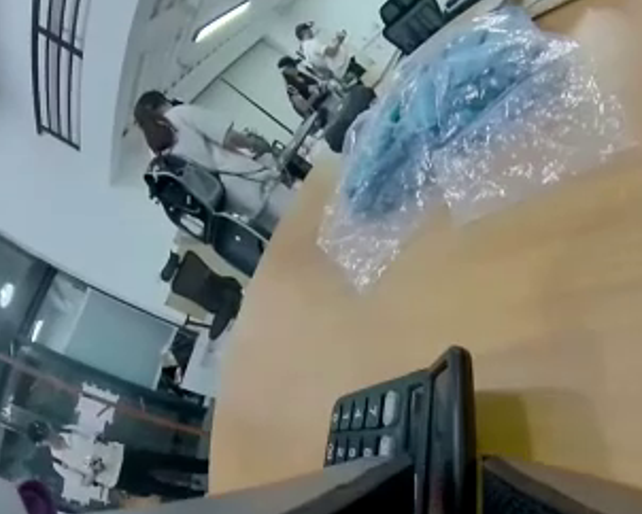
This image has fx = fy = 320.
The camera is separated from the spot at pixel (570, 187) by 131 mm.
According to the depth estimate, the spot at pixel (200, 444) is 3381 mm from the camera.
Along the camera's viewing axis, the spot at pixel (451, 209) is 209 mm out.
